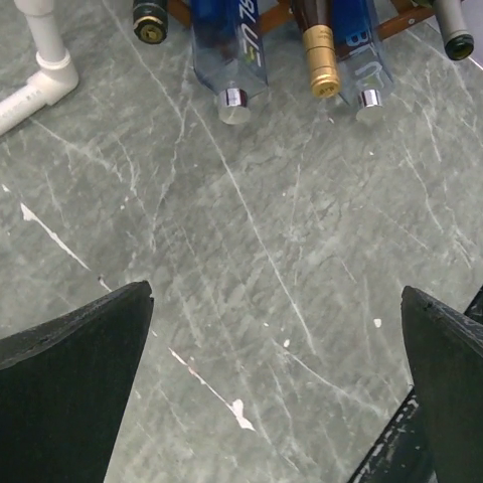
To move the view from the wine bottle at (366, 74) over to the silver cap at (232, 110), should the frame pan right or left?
left
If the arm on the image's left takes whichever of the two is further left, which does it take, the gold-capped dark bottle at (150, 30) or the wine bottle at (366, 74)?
the gold-capped dark bottle
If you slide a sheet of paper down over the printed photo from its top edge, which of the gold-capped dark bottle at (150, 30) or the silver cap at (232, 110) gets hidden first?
the gold-capped dark bottle
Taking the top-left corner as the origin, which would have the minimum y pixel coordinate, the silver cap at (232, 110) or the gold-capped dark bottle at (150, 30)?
the gold-capped dark bottle
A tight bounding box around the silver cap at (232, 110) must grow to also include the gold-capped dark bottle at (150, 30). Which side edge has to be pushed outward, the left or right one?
left
